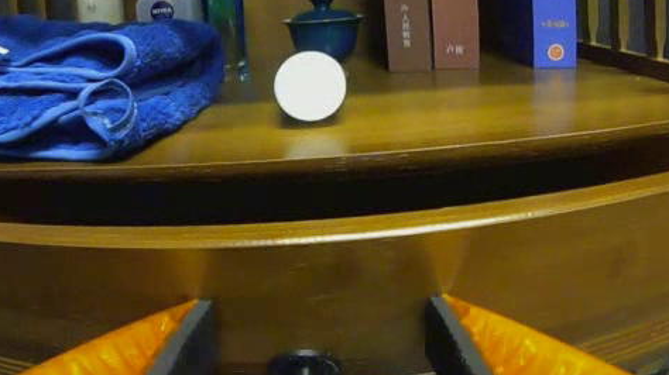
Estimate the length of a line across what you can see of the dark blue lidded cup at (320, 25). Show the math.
Real size: about 6.3 cm
Edge pixels: (287, 18), (358, 34)
Size in pixels = sqrt((358 - 287)^2 + (34 - 18)^2) = 73 px
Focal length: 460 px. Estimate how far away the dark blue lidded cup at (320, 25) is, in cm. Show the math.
Depth = focal length * real size / size in pixels = 460 * 6.3 / 73 = 39.7 cm
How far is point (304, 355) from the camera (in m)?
0.141
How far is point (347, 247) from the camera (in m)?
0.134
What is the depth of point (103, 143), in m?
0.194
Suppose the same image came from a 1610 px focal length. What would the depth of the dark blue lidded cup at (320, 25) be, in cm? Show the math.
Depth = focal length * real size / size in pixels = 1610 * 6.3 / 73 = 138.9 cm
